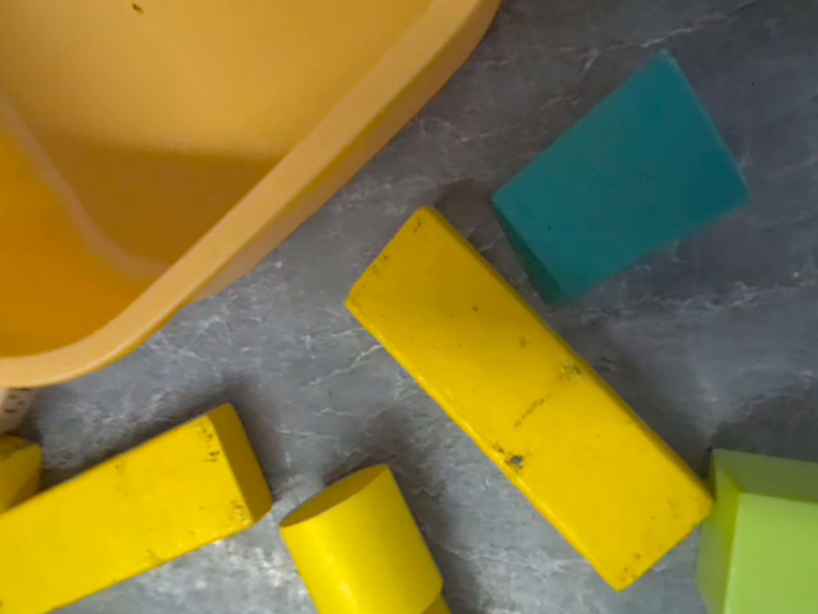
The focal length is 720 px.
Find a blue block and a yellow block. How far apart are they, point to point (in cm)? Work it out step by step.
Blue block: pixel (634, 178), depth ≈ 14.1 cm
Yellow block: pixel (563, 437), depth ≈ 16.3 cm
Difference in the image plane ≈ 5.1 cm
Depth difference = 16.3 - 14.1 = 2.2 cm
Straight-line distance = √(difference in the image plane² + depth difference²) = √(5.1² + 2.2²) = 5.6 cm
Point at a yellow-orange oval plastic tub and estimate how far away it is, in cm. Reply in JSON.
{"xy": [49, 102], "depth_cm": 19.7}
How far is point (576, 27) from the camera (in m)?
0.167
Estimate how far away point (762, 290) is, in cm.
16.4
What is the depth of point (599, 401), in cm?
16.0
